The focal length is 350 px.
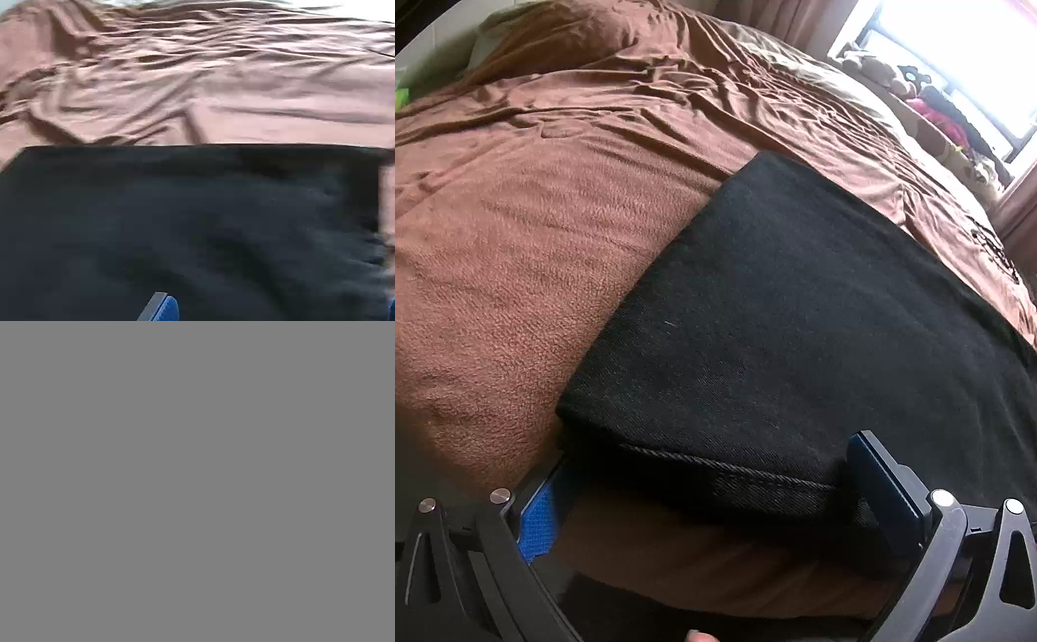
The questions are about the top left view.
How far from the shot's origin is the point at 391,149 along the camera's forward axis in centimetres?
38.3

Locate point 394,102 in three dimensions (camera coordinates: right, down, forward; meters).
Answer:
(0.275, -0.091, 0.451)

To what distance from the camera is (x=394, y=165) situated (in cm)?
36.2

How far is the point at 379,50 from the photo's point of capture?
0.60 meters

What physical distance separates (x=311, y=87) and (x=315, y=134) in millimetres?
116

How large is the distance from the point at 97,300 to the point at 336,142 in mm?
315

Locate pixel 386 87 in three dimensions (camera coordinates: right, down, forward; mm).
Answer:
(279, -118, 479)

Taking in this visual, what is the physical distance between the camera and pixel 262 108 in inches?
18.77

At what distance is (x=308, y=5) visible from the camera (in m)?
0.85

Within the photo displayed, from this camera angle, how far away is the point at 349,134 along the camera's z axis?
1.350ft

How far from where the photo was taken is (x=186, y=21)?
85.5cm

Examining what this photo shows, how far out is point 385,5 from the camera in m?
0.91

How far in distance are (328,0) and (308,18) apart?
21.3cm

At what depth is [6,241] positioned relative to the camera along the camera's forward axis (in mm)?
281

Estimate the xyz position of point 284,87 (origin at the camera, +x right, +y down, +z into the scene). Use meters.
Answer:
(0.124, -0.111, 0.513)
